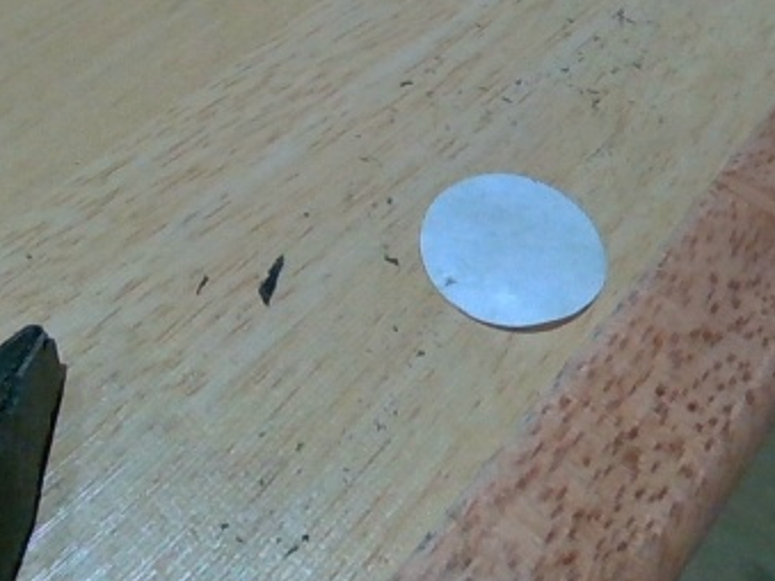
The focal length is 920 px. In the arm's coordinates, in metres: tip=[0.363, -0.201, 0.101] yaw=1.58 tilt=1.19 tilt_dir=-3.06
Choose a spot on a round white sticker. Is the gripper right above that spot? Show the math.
Round white sticker: at (515, 248)
Where the gripper would land: (424, 392)
Gap right in the picture ≈ 0.013 m
Gap up in the picture ≈ 0.021 m
Picture right, in the arm's axes = (cos(yaw), sin(yaw)) = (cos(1.58), sin(1.58)) = (-0.009, 1.000)
Picture up, in the arm's axes = (-sin(yaw), cos(yaw)) = (-1.000, -0.009)
Move = gap right × picture right + gap up × picture up = 0.013 × (-0.009, 1.000) + 0.021 × (-1.000, -0.009) = (-0.021, 0.013) m
New position = tip + move = (0.363, -0.201) + (-0.021, 0.013) = (0.342, -0.188) m
Length of the move = √((-0.021)² + 0.013²) = 0.025 m
Lined up (within 0.02 m)? 0.025 ≥ 0.02, so no
